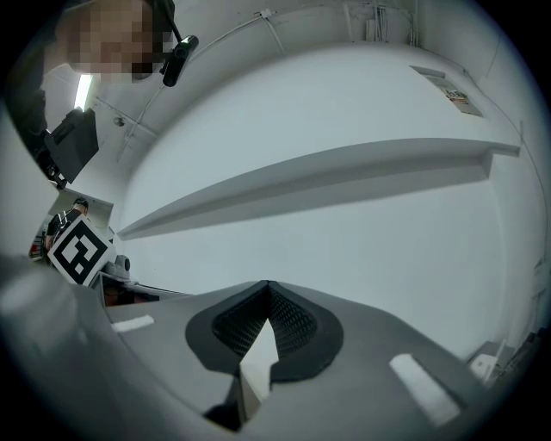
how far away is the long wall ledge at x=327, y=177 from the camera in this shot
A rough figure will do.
54 cm.
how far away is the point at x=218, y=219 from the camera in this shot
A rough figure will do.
75 cm.
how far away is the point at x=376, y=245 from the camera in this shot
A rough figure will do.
41 cm.
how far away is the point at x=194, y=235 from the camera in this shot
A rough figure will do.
82 cm.
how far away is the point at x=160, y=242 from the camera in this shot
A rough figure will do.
102 cm.
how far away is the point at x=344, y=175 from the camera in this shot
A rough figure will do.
52 cm.
